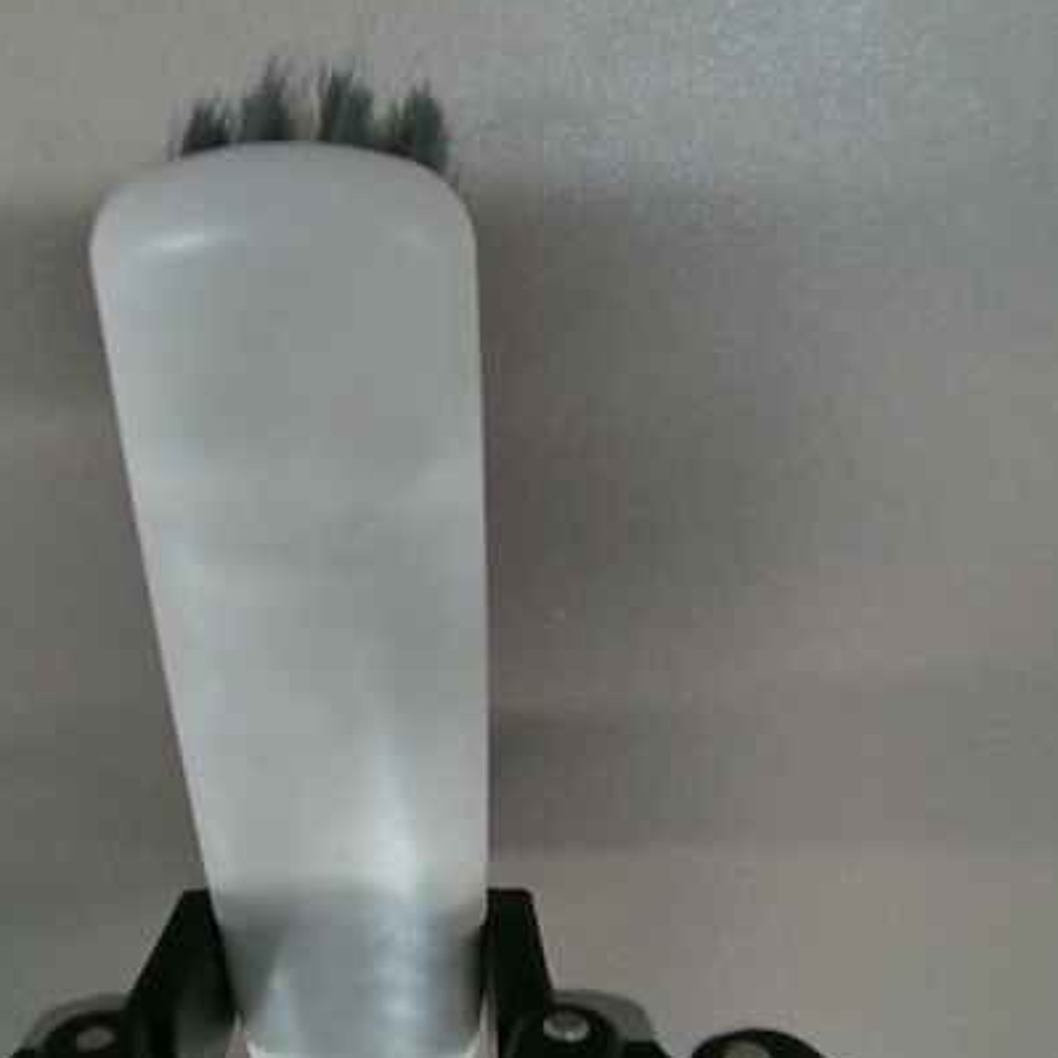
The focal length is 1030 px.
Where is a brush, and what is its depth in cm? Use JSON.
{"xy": [285, 274], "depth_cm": 11.4}
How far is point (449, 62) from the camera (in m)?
0.15
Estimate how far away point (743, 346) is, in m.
0.17
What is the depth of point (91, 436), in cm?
17.5
